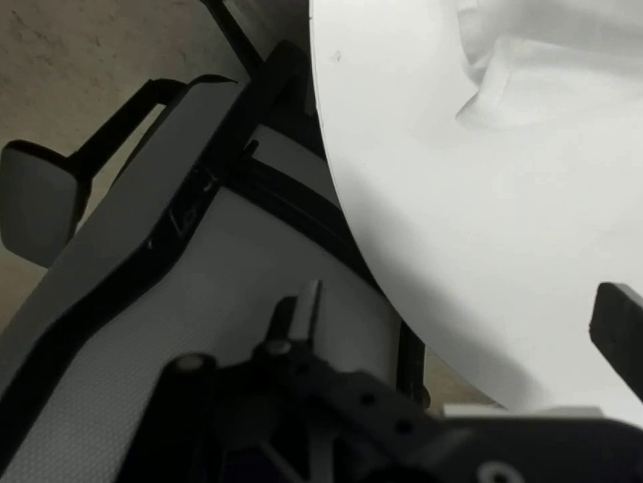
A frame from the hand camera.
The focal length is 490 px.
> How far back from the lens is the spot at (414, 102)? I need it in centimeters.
30.6 centimeters.
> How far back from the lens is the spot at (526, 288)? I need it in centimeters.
39.8 centimeters.
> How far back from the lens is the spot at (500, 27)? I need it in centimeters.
25.4 centimeters.
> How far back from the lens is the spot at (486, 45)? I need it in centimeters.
26.1 centimeters.
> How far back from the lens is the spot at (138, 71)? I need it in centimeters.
130.4 centimeters.
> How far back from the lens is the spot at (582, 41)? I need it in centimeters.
24.2 centimeters.
